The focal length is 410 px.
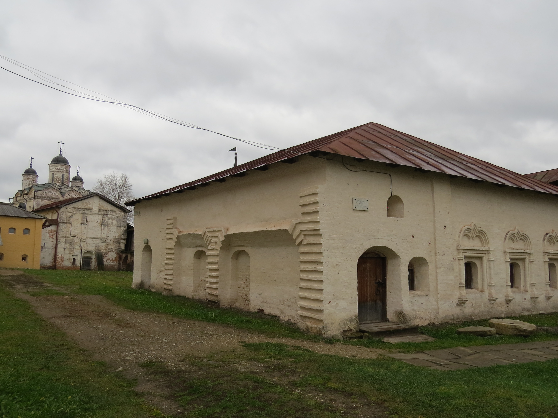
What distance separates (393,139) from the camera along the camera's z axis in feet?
42.2

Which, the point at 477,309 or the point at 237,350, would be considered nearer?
the point at 237,350

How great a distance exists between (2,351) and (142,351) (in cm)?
223

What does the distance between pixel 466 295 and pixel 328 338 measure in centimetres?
491

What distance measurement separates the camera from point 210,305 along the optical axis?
14.0m

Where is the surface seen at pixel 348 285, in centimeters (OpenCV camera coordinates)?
(158, 175, 945)

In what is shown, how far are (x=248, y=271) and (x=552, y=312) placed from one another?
33.8 ft

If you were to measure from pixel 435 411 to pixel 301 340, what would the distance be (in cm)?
447

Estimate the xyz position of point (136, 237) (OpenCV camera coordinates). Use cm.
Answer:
(-697, 141, 2019)

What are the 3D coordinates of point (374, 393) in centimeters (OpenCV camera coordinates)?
(122, 236, 528)

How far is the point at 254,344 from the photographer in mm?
8344

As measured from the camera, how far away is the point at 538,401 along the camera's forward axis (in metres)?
4.80

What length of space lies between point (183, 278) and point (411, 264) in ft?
30.1

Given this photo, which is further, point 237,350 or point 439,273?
point 439,273

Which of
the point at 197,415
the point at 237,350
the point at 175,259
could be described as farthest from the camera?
the point at 175,259

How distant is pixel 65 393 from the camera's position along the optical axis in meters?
4.93

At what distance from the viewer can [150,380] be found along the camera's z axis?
589cm

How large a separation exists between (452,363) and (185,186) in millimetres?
10925

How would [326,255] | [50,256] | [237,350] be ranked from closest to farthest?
[237,350], [326,255], [50,256]

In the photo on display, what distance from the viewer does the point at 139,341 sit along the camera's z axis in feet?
27.6

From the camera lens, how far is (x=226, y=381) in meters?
5.72

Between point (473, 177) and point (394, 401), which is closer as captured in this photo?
point (394, 401)

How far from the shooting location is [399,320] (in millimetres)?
10351
